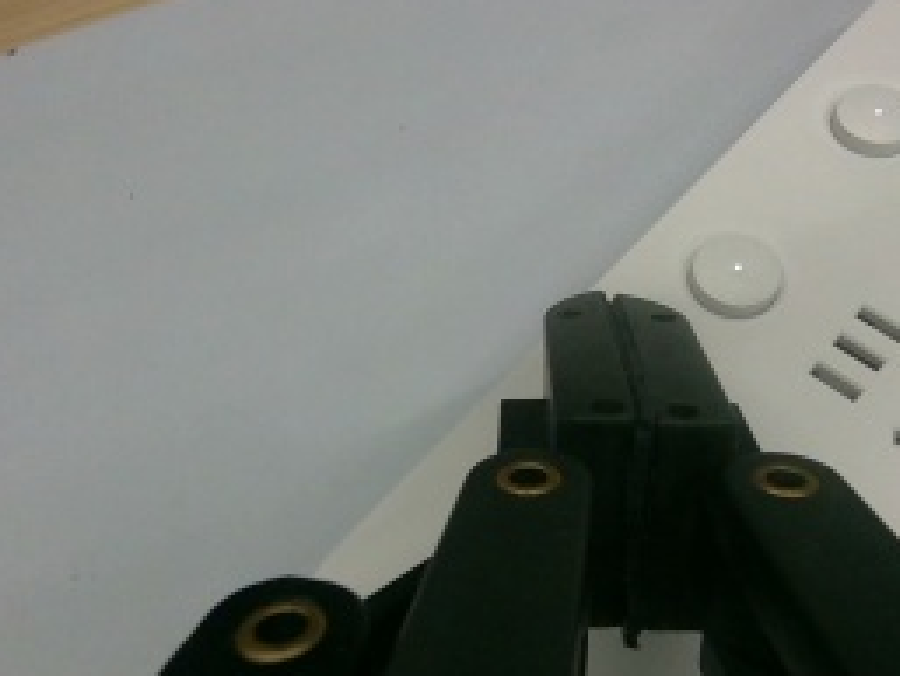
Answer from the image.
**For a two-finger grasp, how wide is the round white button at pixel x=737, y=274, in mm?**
14 mm

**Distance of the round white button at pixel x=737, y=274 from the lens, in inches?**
4.7 in

